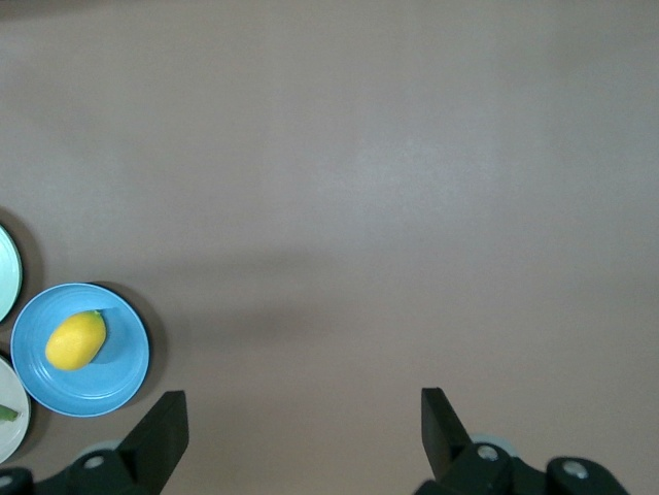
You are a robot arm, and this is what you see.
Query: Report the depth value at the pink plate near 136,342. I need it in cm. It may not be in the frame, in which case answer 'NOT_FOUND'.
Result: NOT_FOUND
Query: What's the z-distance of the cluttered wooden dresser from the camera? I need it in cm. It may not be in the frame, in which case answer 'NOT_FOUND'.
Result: NOT_FOUND
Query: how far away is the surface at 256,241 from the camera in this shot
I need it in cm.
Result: 57 cm
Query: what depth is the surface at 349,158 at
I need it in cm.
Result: 56 cm
